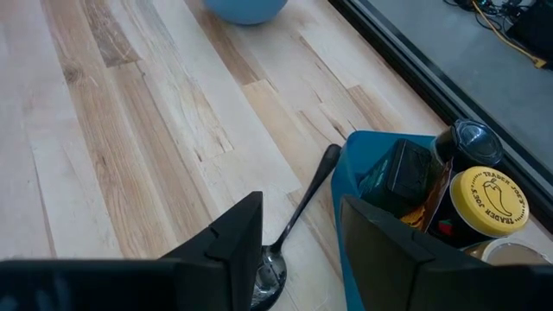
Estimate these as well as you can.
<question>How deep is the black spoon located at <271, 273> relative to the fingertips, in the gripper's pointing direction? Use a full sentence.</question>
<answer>The along-axis distance from the fingertips to the black spoon located at <271, 273> works out to 0.09 metres.</answer>
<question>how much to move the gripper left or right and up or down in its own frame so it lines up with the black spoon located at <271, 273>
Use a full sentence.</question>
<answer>The alignment correction needed for the black spoon located at <271, 273> in gripper coordinates is 0.01 metres to the left and 0.11 metres down.</answer>
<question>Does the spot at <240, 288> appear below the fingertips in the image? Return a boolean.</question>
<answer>True.</answer>
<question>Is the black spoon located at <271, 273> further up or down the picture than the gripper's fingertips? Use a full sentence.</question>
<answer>In the picture, the black spoon located at <271, 273> appears further down.</answer>
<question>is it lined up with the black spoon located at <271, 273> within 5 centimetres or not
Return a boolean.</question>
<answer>false</answer>
